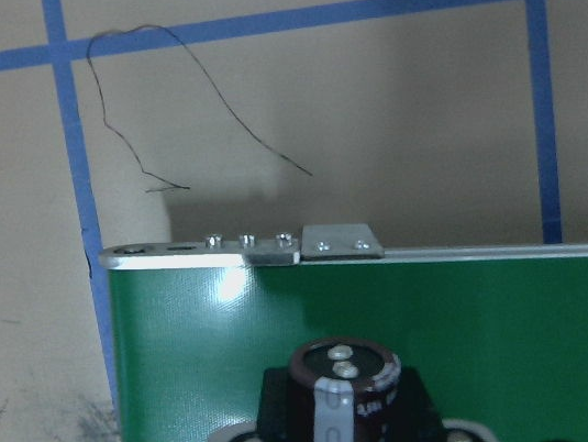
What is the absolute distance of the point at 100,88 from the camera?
26.6cm

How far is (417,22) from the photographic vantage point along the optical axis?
255 mm

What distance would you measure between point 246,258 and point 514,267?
107mm

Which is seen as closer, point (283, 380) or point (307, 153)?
point (283, 380)

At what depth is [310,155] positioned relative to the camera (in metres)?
0.27

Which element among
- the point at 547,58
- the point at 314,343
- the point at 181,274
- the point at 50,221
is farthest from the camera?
the point at 50,221

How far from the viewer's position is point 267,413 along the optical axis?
13.0 centimetres

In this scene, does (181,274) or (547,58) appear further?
(547,58)

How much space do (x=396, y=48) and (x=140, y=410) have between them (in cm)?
20.9

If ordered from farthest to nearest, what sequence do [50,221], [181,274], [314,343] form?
[50,221]
[181,274]
[314,343]

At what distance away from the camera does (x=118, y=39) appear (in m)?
0.26

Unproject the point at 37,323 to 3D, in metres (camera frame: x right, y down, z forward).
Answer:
(-0.142, 0.057, 0.285)

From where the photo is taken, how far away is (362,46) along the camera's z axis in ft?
0.85

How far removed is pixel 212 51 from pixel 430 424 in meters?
0.21

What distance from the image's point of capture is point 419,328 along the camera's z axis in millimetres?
208

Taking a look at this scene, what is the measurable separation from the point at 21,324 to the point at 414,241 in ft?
0.73

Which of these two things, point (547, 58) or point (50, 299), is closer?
point (547, 58)

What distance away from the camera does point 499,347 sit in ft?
0.68

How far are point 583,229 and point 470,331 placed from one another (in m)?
0.11

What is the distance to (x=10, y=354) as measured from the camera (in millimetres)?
289

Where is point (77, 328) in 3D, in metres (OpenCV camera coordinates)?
(-0.120, 0.059, 0.285)

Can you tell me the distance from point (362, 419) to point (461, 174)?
17.3 centimetres

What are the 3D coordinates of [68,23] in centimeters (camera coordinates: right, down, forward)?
(-11.6, -10.2, 26.3)
